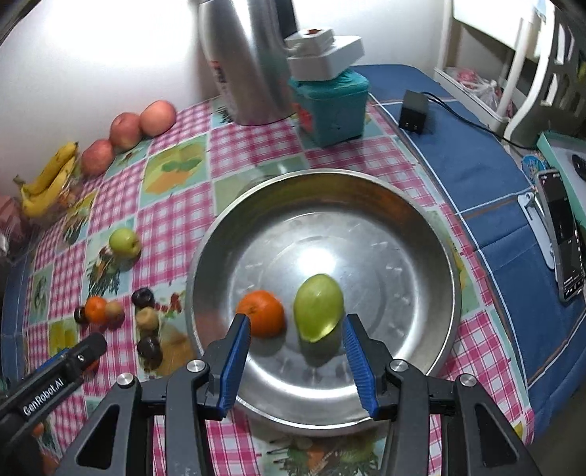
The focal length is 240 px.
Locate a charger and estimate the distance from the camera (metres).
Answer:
[412,112], 0.266 metres

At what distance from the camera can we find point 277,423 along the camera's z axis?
0.133 m

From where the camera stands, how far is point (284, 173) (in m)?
0.280

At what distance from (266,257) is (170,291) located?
0.111m

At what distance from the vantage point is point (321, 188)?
0.779 ft

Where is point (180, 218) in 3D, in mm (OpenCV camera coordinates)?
(-137, -26, 273)

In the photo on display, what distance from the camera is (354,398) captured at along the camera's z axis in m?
0.154

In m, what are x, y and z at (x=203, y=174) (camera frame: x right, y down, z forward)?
(-0.117, -0.085, 0.300)

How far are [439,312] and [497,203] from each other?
0.606 ft

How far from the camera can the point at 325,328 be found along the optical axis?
167 mm

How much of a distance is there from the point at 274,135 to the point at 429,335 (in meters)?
0.302

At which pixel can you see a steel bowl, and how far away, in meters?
[434, 239], 0.185 meters

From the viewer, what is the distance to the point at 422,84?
14.32 inches

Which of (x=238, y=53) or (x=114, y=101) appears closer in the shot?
(x=238, y=53)

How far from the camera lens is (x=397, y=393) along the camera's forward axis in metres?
0.060

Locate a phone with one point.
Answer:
[563,243]

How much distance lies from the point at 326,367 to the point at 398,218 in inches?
5.86

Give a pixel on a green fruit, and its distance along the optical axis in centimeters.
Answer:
(319, 306), 17.1 centimeters

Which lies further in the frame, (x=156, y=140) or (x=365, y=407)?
(x=156, y=140)

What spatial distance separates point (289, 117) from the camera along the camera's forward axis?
33.7cm

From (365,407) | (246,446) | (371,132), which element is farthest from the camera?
(371,132)
